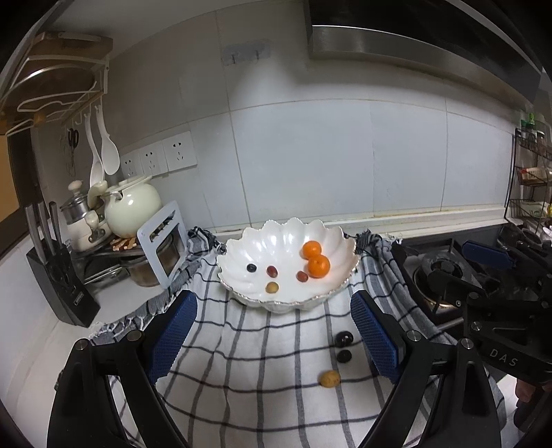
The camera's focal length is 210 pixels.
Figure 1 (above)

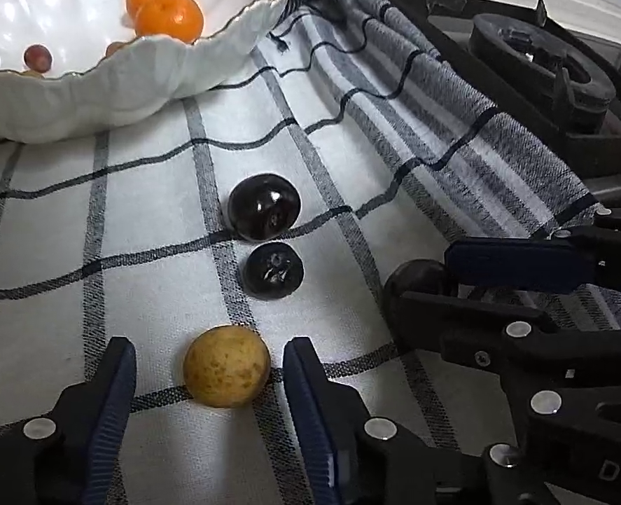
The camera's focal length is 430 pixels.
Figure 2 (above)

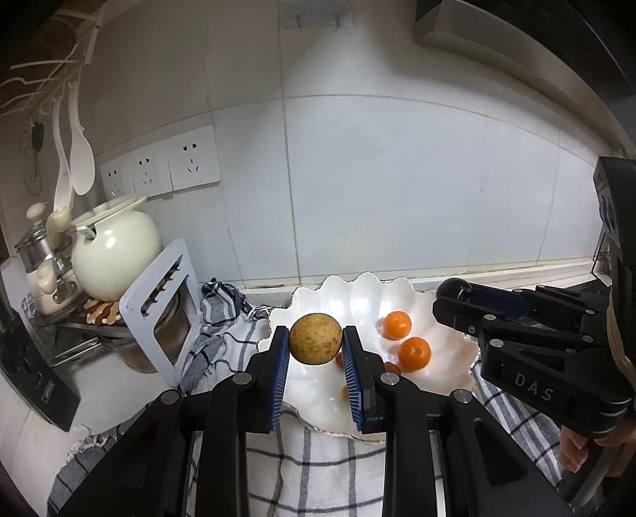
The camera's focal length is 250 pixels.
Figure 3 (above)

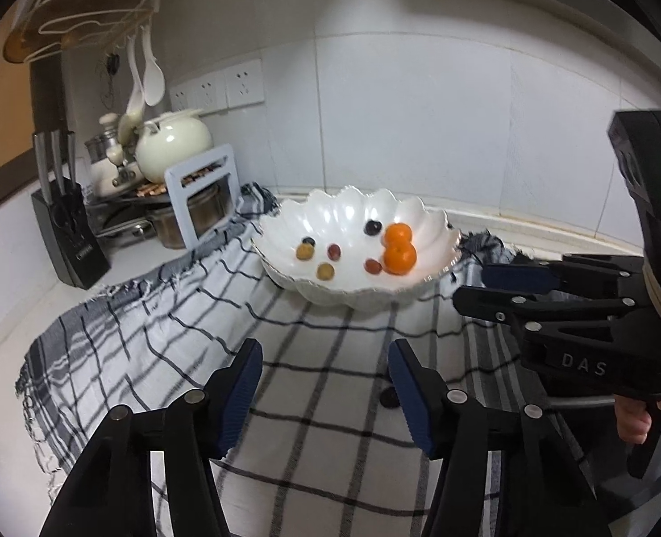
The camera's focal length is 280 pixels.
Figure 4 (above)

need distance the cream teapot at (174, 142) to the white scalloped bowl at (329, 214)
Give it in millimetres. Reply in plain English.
About 307mm apart.
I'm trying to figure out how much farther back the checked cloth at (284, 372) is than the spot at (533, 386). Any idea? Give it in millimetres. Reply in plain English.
The checked cloth at (284, 372) is farther by 81mm.
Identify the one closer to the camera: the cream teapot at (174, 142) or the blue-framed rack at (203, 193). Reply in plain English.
The cream teapot is nearer the lens.
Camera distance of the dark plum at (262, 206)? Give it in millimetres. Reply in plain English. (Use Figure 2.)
163mm.
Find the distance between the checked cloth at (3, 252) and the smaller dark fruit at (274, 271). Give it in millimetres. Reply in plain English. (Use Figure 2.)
118mm or so.
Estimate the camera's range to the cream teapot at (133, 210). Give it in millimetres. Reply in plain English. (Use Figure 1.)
It's 398mm away.
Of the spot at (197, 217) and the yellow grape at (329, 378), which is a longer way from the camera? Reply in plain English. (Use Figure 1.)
Farther: the spot at (197, 217)
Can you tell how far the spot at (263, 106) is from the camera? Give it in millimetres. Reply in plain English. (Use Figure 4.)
It's 446mm away.
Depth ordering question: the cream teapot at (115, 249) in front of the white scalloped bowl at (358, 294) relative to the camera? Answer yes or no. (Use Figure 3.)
yes
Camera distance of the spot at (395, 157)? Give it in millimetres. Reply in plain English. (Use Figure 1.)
Roughly 453mm.
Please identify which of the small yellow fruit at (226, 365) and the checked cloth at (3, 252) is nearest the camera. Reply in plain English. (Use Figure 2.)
Going with the small yellow fruit.
